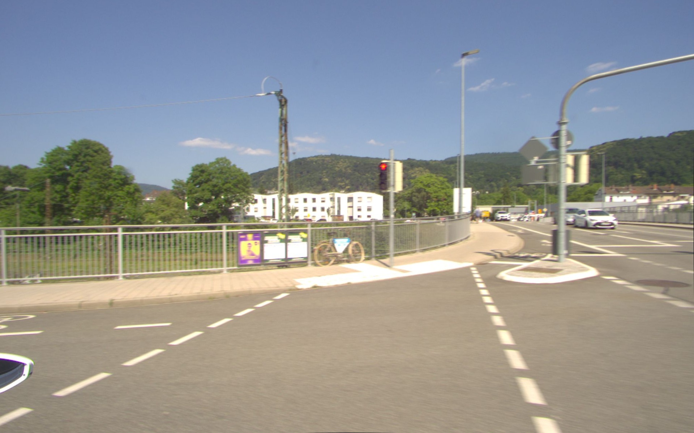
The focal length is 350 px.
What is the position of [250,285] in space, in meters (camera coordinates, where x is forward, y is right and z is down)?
(7.82, -2.13, 1.33)

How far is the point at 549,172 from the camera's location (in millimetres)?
10800

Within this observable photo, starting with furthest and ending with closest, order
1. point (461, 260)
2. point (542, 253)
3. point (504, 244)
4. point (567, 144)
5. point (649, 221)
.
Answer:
point (649, 221) → point (504, 244) → point (542, 253) → point (461, 260) → point (567, 144)

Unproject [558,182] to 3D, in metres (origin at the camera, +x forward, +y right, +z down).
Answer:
(10.66, 6.34, -1.17)

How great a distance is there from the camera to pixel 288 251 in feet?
33.8

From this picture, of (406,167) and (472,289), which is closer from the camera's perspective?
(472,289)

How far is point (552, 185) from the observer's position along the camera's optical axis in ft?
35.2

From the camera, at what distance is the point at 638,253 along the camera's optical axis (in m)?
13.2

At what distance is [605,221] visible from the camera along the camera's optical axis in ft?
81.9

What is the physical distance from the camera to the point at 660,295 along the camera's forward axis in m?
6.65

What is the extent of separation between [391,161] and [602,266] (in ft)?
22.6

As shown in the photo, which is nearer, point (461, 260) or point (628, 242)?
point (461, 260)

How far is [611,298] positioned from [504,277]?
2428 mm

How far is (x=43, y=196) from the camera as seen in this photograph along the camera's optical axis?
250 feet

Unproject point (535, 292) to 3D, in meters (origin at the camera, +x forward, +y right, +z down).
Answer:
(6.97, 3.69, 1.32)

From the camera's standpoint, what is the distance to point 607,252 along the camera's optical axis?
13866mm

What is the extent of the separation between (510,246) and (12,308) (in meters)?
15.9

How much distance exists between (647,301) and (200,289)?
27.6 ft

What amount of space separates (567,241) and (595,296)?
431 cm

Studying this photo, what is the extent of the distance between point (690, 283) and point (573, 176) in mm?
3940

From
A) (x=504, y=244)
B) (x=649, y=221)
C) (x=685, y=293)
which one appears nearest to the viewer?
(x=685, y=293)

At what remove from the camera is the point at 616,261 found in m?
11.5

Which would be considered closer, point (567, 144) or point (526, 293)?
point (526, 293)
